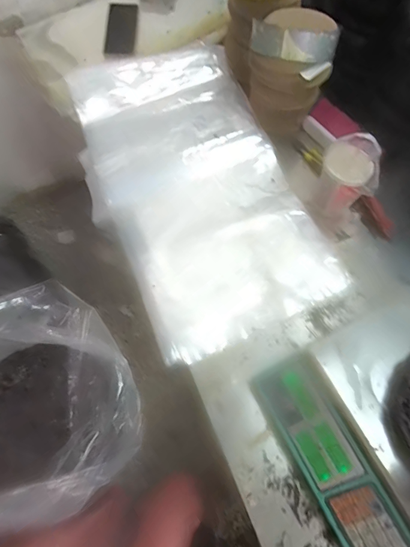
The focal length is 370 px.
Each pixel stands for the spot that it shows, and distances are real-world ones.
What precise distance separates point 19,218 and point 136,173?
0.879 metres

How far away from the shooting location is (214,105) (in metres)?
0.863

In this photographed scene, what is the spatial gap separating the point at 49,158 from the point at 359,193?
45.43 inches

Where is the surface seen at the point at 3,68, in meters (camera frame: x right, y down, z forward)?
(-0.546, -0.557, 0.996)

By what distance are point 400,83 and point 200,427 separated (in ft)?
3.436

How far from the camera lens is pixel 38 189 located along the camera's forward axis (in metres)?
1.441

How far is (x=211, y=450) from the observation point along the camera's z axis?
1.117 metres

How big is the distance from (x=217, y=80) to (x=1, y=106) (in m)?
0.704

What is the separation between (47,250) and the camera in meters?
1.469

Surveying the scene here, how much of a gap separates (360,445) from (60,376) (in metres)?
0.423

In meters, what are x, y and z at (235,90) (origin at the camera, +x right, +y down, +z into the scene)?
(0.072, -0.434, 0.868)

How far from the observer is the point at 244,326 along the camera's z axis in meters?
0.672

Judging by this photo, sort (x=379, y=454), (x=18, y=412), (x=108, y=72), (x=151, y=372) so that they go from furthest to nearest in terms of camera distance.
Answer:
1. (x=151, y=372)
2. (x=108, y=72)
3. (x=379, y=454)
4. (x=18, y=412)

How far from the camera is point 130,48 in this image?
2.863 feet

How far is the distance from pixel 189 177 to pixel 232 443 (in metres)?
0.514

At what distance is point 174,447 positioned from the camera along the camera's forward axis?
112.7 cm

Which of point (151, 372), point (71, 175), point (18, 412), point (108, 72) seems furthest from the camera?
point (71, 175)

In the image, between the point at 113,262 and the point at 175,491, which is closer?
the point at 175,491

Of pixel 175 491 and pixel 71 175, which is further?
pixel 71 175

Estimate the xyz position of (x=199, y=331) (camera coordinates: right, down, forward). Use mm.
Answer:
(-9, 108, 677)

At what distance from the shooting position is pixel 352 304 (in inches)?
27.31

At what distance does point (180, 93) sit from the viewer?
0.879 metres

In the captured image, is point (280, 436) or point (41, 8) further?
point (41, 8)
